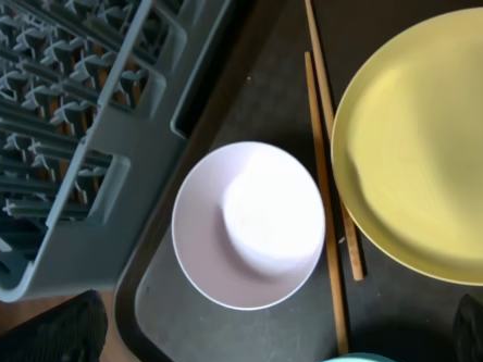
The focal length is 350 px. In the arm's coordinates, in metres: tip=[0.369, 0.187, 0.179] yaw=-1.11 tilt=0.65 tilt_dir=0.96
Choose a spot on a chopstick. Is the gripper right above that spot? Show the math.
Chopstick: pixel (323, 174)
Where the gripper would land: (357, 271)
Gap right in the picture ≈ -0.025 m
Gap up in the picture ≈ 0.074 m
Picture right, in the arm's axes = (cos(yaw), sin(yaw)) = (cos(-1.11), sin(-1.11)) = (0.445, -0.896)
Picture up, in the arm's axes = (-sin(yaw), cos(yaw)) = (0.896, 0.445)
Move = gap right × picture right + gap up × picture up = -0.025 × (0.445, -0.896) + 0.074 × (0.896, 0.445) = (0.055, 0.055) m
New position = tip + move = (0.369, 0.187) + (0.055, 0.055) = (0.424, 0.242) m
Distance to move = √(0.055² + 0.055²) = 0.078 m
Lined up (within 0.02 m)? 0.078 ≥ 0.02, so no
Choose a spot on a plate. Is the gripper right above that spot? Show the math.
Plate: pixel (480, 142)
Where the gripper would land: (357, 271)
Gap right in the picture ≈ 0.087 m
Gap up in the picture ≈ 0.090 m
Picture right, in the arm's axes = (cos(yaw), sin(yaw)) = (cos(-1.11), sin(-1.11)) = (0.445, -0.896)
Picture up, in the arm's axes = (-sin(yaw), cos(yaw)) = (0.896, 0.445)
Move = gap right × picture right + gap up × picture up = 0.087 × (0.445, -0.896) + 0.090 × (0.896, 0.445) = (0.119, -0.038) m
New position = tip + move = (0.369, 0.187) + (0.119, -0.038) = (0.488, 0.149) m
Distance to move = √(0.119² + (-0.038)²) = 0.125 m
Lined up (within 0.02 m)? 0.125 ≥ 0.02, so no
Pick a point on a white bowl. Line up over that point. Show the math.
White bowl: pixel (248, 212)
Where the gripper would land: (357, 271)
Gap right in the picture ≈ -0.089 m
Gap up in the picture ≈ 0.045 m
Picture right, in the arm's axes = (cos(yaw), sin(yaw)) = (cos(-1.11), sin(-1.11)) = (0.445, -0.896)
Picture up, in the arm's axes = (-sin(yaw), cos(yaw)) = (0.896, 0.445)
Move = gap right × picture right + gap up × picture up = -0.089 × (0.445, -0.896) + 0.045 × (0.896, 0.445) = (0.001, 0.100) m
New position = tip + move = (0.369, 0.187) + (0.001, 0.100) = (0.370, 0.287) m
Distance to move = √(0.001² + 0.100²) = 0.100 m
Lined up before the move (within 0.02 m)? 0.100 ≥ 0.02, so no
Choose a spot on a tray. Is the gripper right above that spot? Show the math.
Tray: pixel (211, 348)
Where the gripper would land: (357, 271)
Gap right in the picture ≈ -0.125 m
Gap up in the picture ≈ -0.071 m
Picture right, in the arm's axes = (cos(yaw), sin(yaw)) = (cos(-1.11), sin(-1.11)) = (0.445, -0.896)
Picture up, in the arm's axes = (-sin(yaw), cos(yaw)) = (0.896, 0.445)
Move = gap right × picture right + gap up × picture up = -0.125 × (0.445, -0.896) + (-0.071) × (0.896, 0.445) = (-0.119, 0.080) m
New position = tip + move = (0.369, 0.187) + (-0.119, 0.080) = (0.250, 0.267) m
Distance to move = √((-0.119)² + 0.080²) = 0.143 m
Lined up (within 0.02 m)? 0.143 ≥ 0.02, so no
